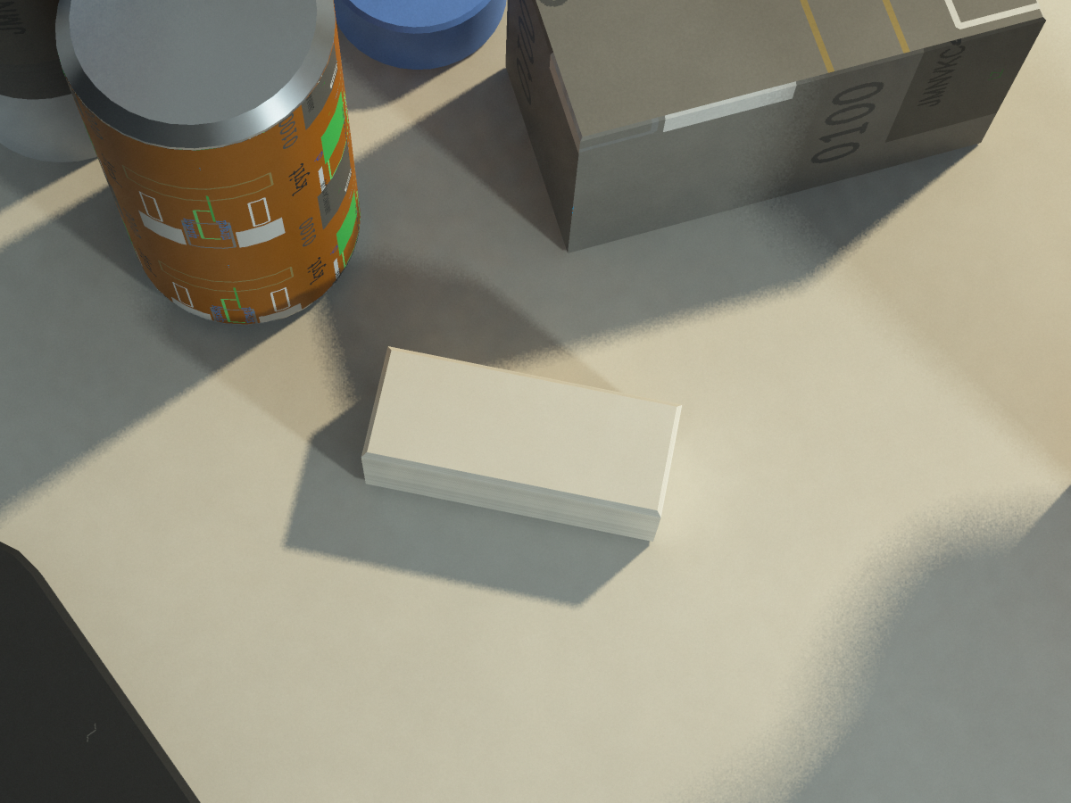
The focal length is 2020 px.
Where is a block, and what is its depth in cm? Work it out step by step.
Position in the image: (520, 443)
Opposite edges: (371, 414), (668, 473)
Apparent size = √((668 - 371)² + (473 - 414)²) = 303 px
Real size ≈ 8.1 cm
Depth = focal length · real size / apparent size = 2020 · 8.1 / 303 = 54.0 cm
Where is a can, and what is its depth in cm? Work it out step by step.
Position in the image: (220, 144)
Opposite edges: (101, 169), (350, 137)
Apparent size = √((350 - 101)² + (169 - 137)²) = 251 px
Real size ≈ 6.4 cm
Depth = focal length · real size / apparent size = 2020 · 6.4 / 251 = 51.5 cm
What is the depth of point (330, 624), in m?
0.554
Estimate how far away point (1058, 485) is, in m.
0.573
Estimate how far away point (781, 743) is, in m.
0.547
